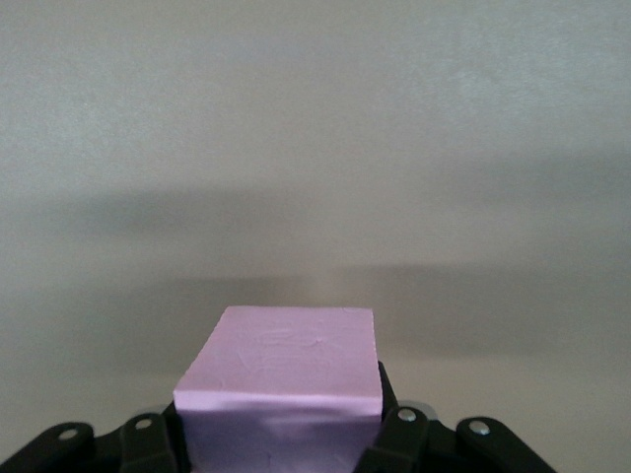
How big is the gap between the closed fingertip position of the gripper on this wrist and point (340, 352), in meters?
0.044

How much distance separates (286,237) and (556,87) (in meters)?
0.191

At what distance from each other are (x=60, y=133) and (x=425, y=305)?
0.270 m

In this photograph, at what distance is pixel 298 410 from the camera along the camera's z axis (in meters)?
0.108

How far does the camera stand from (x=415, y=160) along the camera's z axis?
242 millimetres

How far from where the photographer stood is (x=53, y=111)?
24.4 cm

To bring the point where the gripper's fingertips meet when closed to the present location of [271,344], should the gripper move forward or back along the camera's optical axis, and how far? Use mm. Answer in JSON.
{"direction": "back", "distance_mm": 29}

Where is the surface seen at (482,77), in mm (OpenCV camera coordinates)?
(99, -97, 229)

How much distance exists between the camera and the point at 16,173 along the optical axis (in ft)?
0.836

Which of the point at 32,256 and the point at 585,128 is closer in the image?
the point at 585,128

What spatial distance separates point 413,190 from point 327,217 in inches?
2.29

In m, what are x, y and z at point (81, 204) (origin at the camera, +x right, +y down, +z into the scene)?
(-0.162, -0.023, 0.258)

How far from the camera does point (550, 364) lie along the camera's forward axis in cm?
27.4

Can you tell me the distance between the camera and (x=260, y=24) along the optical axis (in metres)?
0.226

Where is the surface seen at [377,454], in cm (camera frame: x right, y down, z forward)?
(1.4, 5.1, 8.8)

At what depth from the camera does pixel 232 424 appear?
0.364 ft

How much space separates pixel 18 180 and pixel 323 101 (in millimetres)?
213

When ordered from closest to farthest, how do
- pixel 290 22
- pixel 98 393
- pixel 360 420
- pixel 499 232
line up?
pixel 360 420, pixel 290 22, pixel 499 232, pixel 98 393

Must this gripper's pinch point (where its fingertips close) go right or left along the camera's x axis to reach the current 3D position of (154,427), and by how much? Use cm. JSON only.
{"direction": "left", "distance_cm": 3.6}

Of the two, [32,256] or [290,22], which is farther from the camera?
[32,256]

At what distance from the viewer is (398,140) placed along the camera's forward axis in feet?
0.787

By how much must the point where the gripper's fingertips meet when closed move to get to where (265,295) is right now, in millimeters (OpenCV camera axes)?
(-26, -20, 104)

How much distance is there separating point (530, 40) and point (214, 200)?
0.712ft

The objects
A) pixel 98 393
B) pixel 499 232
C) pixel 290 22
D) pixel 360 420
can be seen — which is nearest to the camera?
pixel 360 420

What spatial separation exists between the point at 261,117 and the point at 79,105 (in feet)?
0.387

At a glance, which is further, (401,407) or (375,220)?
(375,220)

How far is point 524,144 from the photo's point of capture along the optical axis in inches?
9.35
